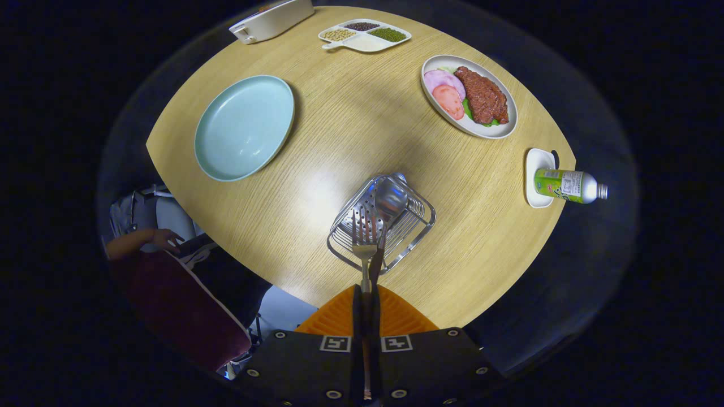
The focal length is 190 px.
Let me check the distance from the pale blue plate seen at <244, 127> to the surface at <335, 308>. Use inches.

12.5

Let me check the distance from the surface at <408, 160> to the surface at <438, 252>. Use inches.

7.0

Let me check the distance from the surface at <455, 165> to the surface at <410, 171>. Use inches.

3.1

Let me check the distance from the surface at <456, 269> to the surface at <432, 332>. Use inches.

11.1

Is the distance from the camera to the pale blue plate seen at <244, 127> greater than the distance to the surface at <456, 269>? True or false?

false

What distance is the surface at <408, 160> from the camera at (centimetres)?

25.9

